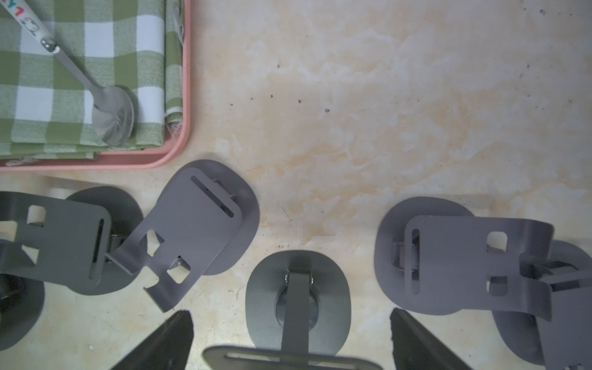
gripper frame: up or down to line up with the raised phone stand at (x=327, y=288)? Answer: down
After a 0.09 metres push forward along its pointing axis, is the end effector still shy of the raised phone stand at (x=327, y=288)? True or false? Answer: false
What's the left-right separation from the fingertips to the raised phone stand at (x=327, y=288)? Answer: right: 2.6 centimetres
